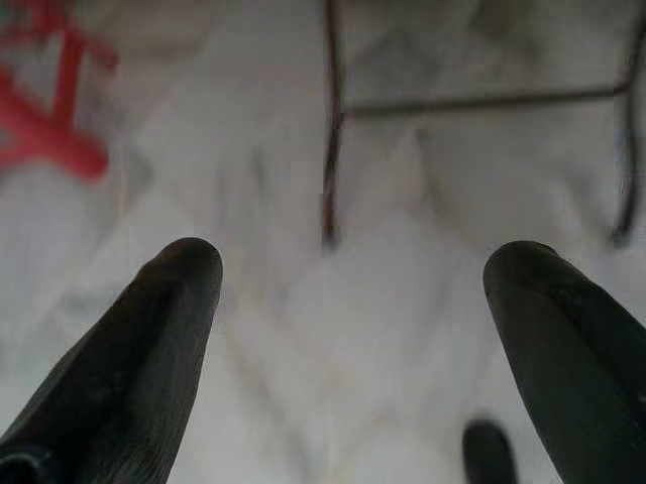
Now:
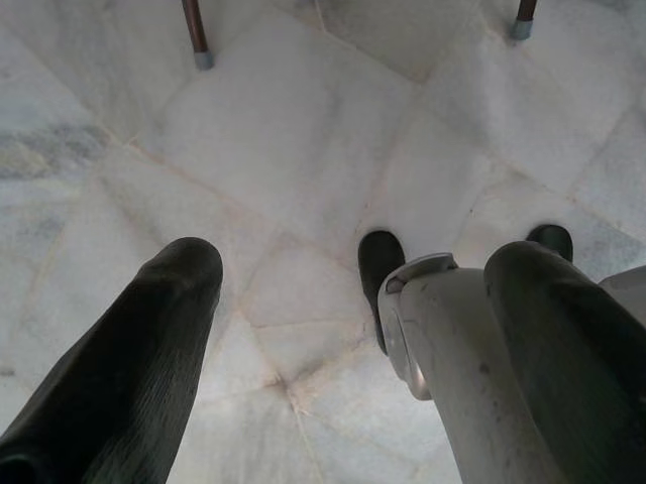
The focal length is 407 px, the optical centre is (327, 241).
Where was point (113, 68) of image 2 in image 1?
[256, 240]
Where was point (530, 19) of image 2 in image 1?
[630, 232]
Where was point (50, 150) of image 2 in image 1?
hidden
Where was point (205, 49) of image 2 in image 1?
[331, 231]
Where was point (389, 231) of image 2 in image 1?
[492, 422]
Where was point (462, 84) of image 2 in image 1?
hidden
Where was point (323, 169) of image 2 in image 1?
[428, 347]
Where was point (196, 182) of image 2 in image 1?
[308, 344]
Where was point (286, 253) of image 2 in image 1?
[385, 427]
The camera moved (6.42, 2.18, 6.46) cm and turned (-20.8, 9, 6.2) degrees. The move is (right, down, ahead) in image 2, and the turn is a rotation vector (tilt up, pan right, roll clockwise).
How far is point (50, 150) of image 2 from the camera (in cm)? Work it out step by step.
In image 1: hidden, so can't triangulate
Estimated depth ≈ 60.9 cm
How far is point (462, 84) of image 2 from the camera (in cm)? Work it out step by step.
In image 1: hidden, so can't triangulate
Estimated depth ≈ 57.8 cm
